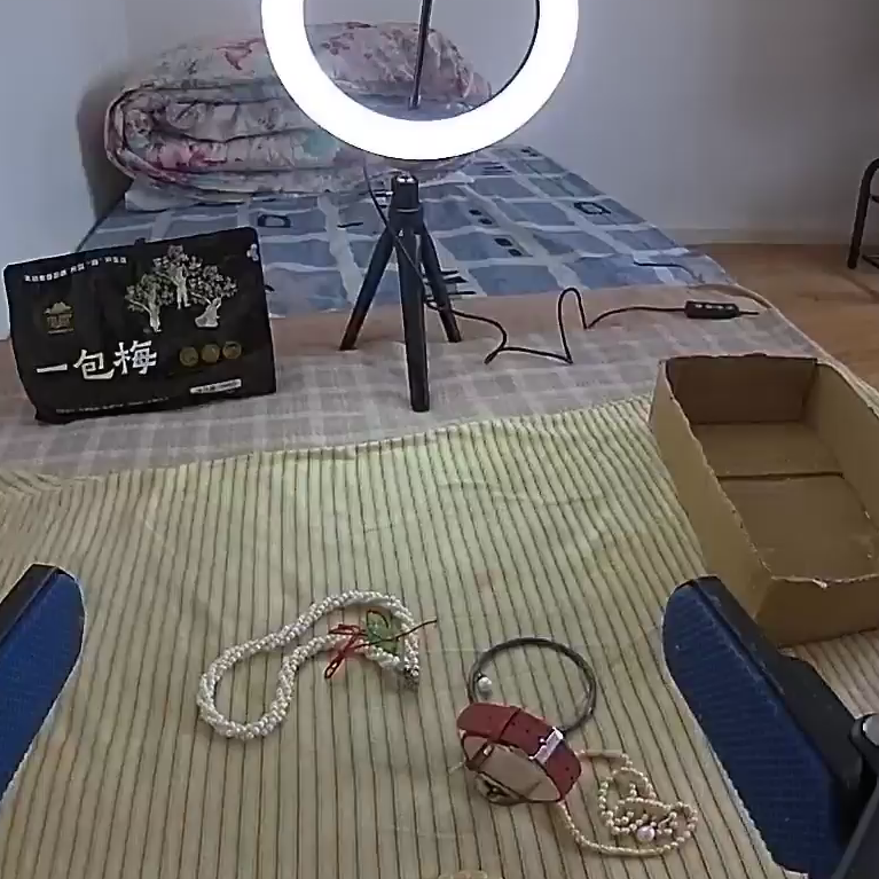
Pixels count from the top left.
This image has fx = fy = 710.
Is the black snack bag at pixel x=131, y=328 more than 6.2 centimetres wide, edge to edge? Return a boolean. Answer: true
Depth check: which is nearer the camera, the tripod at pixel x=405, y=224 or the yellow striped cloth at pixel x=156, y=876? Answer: yellow striped cloth
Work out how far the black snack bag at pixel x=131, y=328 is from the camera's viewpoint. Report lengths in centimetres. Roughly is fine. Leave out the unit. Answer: 60
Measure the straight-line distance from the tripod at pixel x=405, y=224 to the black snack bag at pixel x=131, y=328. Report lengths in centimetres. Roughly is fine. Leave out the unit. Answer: 26
